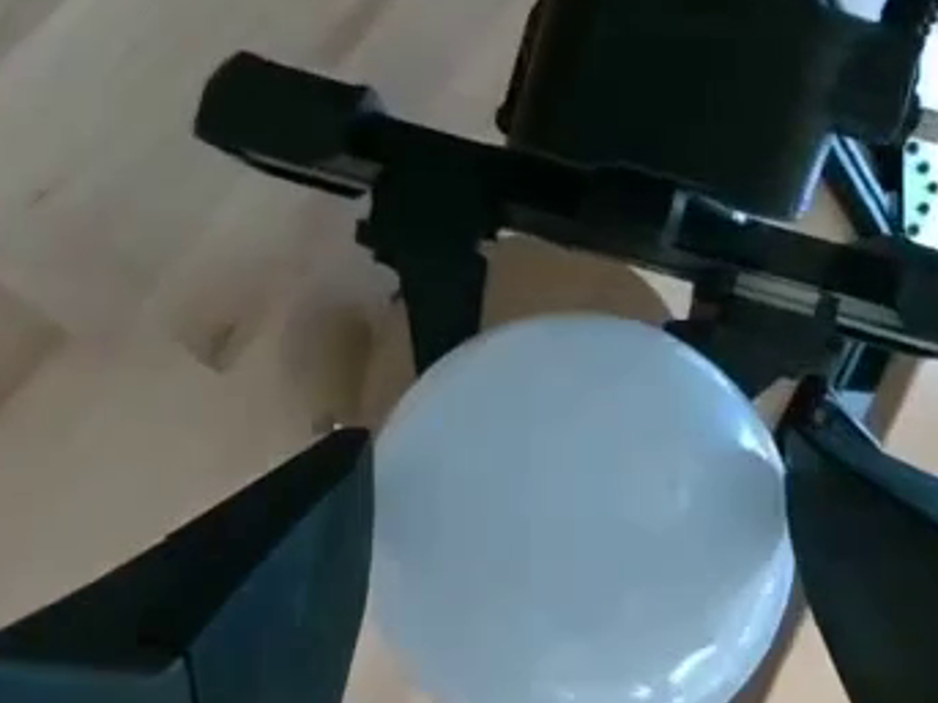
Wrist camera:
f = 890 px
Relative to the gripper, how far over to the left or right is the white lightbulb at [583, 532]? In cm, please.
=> left 0.1
